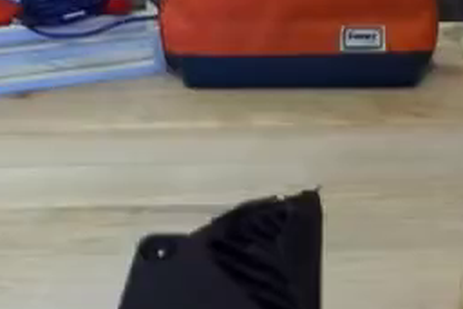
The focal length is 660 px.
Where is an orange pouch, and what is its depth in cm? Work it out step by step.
Location: (293, 22)
Edge pixels: (160, 20), (436, 20)
Size in the image = 436 − 160 = 276 px
True size ≈ 23.1 cm
Depth = focal length × true size ÷ size in the image = 660 × 23.1 ÷ 276 = 55.2 cm
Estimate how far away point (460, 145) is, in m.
0.493
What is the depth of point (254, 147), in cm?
49.5
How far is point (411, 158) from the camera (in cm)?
48.1
